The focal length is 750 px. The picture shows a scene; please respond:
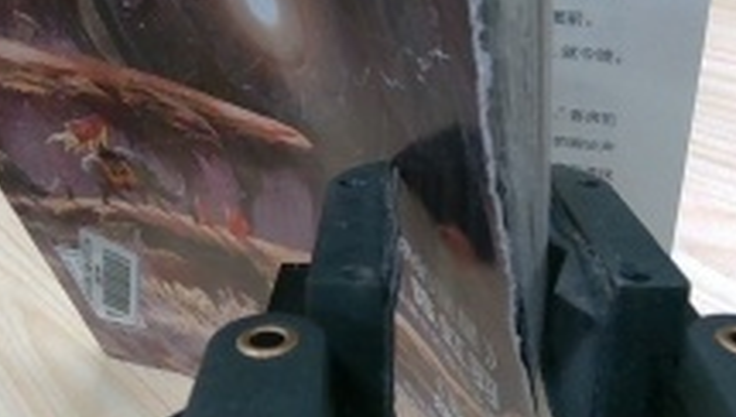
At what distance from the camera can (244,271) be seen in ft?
0.600

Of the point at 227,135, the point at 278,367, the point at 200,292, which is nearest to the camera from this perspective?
the point at 278,367

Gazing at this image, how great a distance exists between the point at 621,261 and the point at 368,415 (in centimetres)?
3.0

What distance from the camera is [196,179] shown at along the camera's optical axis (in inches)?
6.61

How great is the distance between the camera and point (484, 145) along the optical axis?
0.251ft

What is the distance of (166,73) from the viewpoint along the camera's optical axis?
0.144 m

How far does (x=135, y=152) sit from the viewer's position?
0.173m

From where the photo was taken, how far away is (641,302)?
0.237 ft

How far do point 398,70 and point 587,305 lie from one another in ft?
0.111

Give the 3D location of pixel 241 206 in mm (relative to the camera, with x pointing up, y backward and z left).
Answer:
(1, -165, 28)

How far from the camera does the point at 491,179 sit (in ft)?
0.256

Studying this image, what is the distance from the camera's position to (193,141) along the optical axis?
159mm

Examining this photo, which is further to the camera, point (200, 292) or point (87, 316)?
point (87, 316)

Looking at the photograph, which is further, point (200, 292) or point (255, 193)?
point (200, 292)

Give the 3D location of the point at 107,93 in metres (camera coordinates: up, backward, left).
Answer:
(0.025, -0.163, 0.057)

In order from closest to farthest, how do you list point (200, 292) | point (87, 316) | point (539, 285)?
point (539, 285) → point (200, 292) → point (87, 316)

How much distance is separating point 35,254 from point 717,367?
309 millimetres

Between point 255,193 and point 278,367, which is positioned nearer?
point 278,367

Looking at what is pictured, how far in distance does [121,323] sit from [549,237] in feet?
0.637

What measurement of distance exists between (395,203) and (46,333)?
0.238 metres

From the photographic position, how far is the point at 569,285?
82 mm

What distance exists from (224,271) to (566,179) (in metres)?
0.111

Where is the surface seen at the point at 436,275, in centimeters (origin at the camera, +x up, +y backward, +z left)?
(-0.9, -9.9, -0.9)
